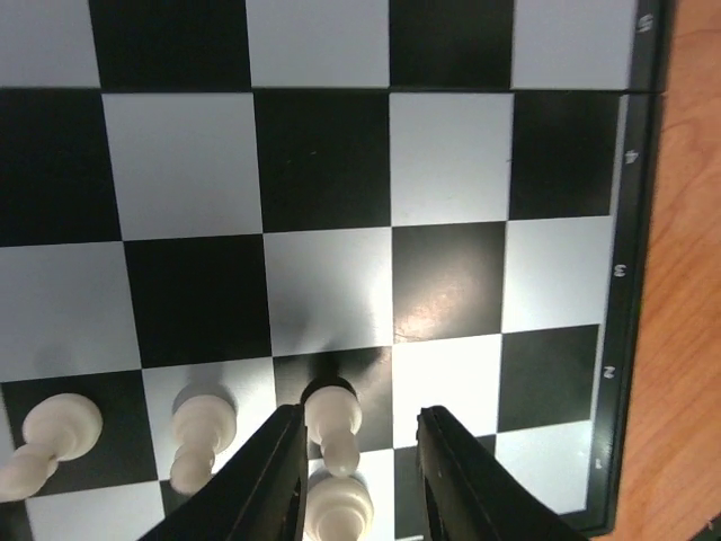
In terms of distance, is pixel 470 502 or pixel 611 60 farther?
pixel 611 60

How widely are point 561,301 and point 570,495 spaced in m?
0.067

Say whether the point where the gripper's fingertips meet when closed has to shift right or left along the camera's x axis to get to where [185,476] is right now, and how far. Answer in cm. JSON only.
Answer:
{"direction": "left", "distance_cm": 3.7}

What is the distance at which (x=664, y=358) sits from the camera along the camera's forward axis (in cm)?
15.6

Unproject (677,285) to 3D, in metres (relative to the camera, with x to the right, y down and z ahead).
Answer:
(0.110, 0.005, 0.150)

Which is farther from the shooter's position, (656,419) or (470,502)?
(656,419)

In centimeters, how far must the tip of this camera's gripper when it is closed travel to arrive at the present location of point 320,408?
1.8

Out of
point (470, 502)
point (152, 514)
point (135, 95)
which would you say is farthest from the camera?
point (152, 514)

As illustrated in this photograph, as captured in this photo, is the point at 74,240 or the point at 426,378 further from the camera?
the point at 426,378

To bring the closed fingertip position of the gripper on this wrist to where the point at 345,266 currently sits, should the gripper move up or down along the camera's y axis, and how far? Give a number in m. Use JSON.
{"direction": "up", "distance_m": 0.036}

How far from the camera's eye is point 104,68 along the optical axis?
9.2 cm

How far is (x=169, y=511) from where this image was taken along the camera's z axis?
11.6 cm

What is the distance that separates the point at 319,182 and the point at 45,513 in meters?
0.108

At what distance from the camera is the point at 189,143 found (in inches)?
3.85

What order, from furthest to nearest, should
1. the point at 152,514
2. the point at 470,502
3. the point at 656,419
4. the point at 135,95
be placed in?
the point at 656,419
the point at 152,514
the point at 135,95
the point at 470,502

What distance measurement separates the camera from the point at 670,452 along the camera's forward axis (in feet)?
0.544

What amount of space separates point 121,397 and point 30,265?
0.121 feet

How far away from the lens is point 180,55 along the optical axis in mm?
94

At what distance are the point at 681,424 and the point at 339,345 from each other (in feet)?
0.462

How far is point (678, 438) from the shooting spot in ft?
0.542

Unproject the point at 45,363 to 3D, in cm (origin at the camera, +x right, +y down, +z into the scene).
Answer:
(-7.3, 2.2, 10.2)

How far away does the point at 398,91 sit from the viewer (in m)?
0.104

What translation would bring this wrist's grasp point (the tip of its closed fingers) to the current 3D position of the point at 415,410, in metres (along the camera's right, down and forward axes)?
(0.015, 0.004, 0.028)

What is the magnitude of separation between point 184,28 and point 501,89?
7.4 cm

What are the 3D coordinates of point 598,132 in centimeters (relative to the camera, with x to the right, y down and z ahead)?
(6.4, -3.7, 11.5)

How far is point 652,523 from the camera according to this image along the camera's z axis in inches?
6.78

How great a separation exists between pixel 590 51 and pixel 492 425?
0.104 meters
